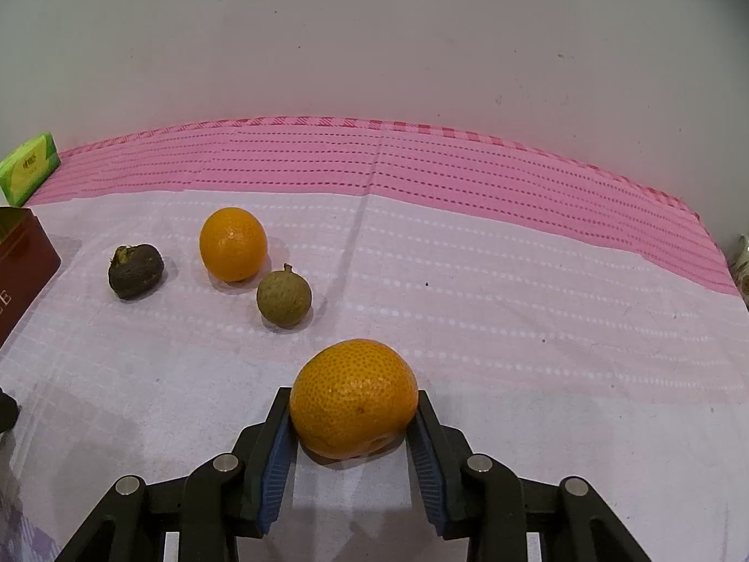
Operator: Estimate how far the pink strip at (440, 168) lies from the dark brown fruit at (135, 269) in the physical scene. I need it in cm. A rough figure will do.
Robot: 23 centimeters.
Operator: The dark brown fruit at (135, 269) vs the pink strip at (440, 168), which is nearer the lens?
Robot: The dark brown fruit.
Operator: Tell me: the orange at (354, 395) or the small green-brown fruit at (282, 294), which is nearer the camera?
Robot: The orange.
